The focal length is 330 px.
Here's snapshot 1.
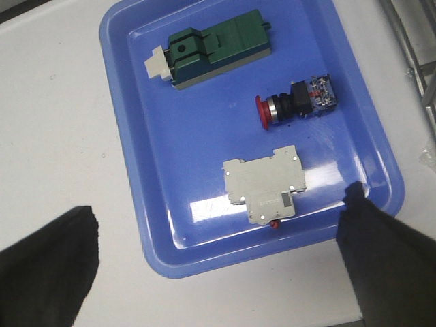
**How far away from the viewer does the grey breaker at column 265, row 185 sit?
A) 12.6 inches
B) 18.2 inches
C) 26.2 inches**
A

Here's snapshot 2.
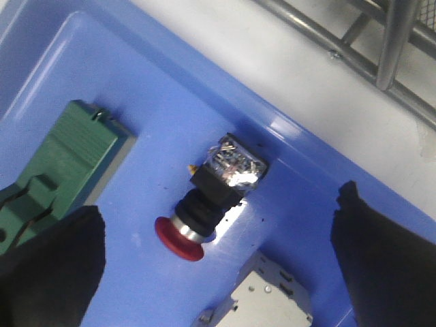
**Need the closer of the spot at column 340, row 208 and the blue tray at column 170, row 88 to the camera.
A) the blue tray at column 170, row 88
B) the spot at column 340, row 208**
B

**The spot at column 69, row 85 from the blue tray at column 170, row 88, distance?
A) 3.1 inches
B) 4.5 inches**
A

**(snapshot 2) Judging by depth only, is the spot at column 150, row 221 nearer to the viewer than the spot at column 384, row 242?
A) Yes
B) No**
B

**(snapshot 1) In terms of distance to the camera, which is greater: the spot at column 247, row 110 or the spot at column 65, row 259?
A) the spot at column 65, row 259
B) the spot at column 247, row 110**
B

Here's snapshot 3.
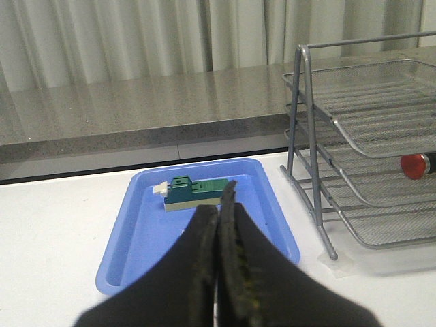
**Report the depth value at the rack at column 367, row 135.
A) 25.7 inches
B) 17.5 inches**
B

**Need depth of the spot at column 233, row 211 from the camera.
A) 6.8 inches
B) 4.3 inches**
B

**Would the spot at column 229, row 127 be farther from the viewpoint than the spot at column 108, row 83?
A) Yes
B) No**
B

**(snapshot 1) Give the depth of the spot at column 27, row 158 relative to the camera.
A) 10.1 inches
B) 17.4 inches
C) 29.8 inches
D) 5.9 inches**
B

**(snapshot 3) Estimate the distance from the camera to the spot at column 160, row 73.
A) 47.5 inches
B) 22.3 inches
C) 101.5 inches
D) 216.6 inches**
A

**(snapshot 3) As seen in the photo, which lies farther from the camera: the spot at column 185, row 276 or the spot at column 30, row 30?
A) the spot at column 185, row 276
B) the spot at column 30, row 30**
B

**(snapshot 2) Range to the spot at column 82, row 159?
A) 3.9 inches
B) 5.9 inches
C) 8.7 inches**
C

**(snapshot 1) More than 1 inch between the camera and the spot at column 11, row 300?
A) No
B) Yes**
B

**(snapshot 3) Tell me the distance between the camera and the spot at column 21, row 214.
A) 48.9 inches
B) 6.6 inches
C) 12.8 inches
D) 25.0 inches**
D

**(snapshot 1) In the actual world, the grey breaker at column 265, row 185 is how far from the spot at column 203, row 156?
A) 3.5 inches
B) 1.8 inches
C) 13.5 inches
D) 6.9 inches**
A

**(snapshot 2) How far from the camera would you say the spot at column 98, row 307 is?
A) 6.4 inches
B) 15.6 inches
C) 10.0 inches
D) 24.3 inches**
C

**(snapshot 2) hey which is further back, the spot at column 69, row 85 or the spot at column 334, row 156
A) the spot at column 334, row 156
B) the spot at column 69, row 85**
B

